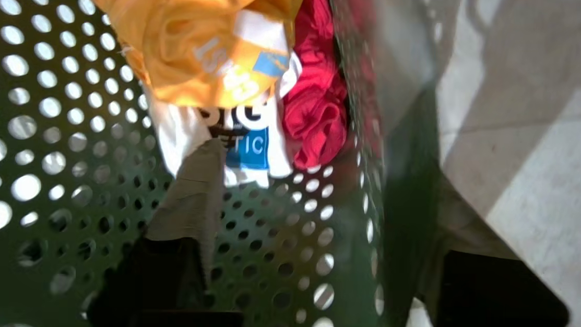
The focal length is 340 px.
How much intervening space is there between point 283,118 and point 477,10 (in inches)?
8.37

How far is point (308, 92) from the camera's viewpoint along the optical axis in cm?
35.2

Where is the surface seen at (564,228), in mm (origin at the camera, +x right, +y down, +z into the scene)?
(362, 86, 455)

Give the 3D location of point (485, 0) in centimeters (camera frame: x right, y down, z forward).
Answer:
(18.1, -15.2, 31.8)

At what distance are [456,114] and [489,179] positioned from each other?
108mm

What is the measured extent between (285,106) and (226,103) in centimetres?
6.7

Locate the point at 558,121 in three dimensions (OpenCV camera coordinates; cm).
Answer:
(28.9, -4.5, 37.0)

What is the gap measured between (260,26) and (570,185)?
412 mm

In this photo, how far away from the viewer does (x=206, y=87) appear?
303mm

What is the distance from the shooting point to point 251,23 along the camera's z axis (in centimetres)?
27.5

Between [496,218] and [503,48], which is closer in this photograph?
[503,48]

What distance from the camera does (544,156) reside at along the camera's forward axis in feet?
1.308

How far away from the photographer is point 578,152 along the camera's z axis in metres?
0.386

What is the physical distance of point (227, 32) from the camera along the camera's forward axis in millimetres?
279

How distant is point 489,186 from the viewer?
0.443 m

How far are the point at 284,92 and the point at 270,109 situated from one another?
24 millimetres

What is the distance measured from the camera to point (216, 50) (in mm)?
285

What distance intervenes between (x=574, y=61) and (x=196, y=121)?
375mm

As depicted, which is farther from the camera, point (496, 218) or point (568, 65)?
point (496, 218)

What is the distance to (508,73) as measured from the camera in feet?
1.157
